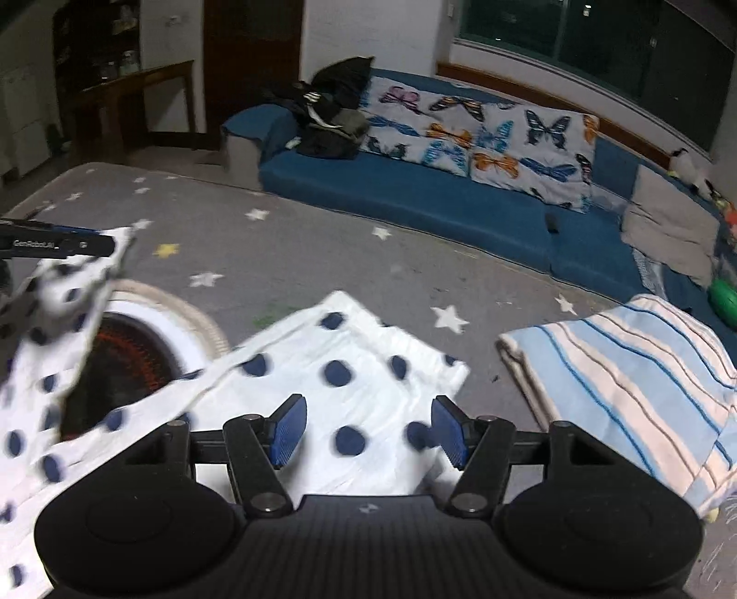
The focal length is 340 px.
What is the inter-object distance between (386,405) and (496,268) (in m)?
0.203

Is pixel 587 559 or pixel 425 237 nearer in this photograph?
pixel 587 559

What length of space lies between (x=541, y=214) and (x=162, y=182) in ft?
4.307

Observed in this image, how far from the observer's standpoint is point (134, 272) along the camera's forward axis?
27.4 centimetres

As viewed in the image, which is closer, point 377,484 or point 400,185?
point 377,484

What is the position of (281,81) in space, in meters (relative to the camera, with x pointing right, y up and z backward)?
(-0.593, 1.592, -1.831)

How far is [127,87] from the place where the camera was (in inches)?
55.32

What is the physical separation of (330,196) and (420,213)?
12.82 inches

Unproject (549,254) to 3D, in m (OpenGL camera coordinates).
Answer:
(0.607, 0.218, -1.020)

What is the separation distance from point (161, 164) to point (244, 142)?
1549 millimetres

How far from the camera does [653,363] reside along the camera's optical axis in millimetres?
193

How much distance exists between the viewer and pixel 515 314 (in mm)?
285

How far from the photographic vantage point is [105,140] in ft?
8.424

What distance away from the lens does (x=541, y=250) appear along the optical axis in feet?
3.349

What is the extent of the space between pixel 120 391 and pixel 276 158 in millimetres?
1277

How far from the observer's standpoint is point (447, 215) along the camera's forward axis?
107.5 centimetres

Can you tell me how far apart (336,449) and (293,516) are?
5.18 inches

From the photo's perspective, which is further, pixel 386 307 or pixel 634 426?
pixel 386 307

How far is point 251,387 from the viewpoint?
0.681ft

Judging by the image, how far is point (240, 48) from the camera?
1.708 metres

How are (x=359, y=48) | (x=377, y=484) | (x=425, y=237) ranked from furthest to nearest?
(x=359, y=48) > (x=425, y=237) > (x=377, y=484)

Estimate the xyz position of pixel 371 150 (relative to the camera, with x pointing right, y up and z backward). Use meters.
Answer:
(0.009, 0.752, -1.398)

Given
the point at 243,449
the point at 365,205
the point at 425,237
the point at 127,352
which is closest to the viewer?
the point at 243,449
